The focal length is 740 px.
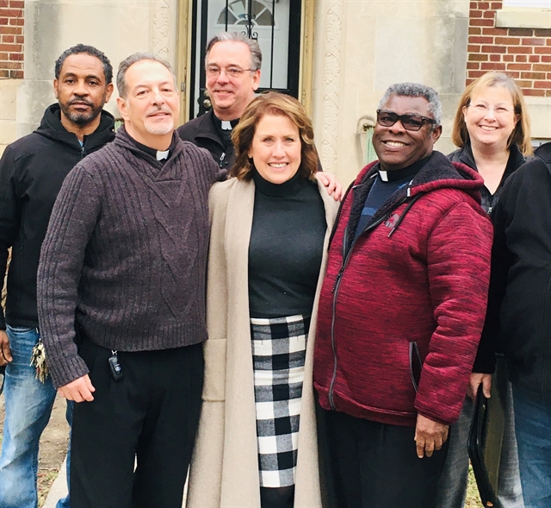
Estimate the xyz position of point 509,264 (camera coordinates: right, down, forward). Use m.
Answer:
(0.88, 0.04, 2.81)

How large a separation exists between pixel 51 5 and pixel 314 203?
4641mm

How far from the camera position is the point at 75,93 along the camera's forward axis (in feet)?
11.0

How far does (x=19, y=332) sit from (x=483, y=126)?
2.32 meters

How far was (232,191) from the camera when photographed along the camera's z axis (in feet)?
10.1

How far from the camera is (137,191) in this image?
9.24ft

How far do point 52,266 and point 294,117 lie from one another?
1105 mm

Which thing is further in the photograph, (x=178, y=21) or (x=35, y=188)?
(x=178, y=21)

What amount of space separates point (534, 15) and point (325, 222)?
501cm

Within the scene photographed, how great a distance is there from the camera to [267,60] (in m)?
7.35

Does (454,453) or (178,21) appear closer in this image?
(454,453)

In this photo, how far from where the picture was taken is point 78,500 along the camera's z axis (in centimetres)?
289

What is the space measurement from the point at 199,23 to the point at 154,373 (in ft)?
16.8

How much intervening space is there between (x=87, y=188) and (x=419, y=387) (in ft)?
4.59

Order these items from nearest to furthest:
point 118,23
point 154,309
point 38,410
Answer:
point 154,309 < point 38,410 < point 118,23

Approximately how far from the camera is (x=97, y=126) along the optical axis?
3422 mm

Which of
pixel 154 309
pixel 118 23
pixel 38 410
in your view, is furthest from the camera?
pixel 118 23

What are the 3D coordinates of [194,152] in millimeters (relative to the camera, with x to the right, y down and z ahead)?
(-340, -425, 3113)

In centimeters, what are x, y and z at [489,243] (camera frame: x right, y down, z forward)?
(75, -4, 262)

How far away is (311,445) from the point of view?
2.97 m

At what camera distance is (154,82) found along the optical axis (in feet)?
9.51

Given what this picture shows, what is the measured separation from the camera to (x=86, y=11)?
6691 mm

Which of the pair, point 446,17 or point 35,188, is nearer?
point 35,188
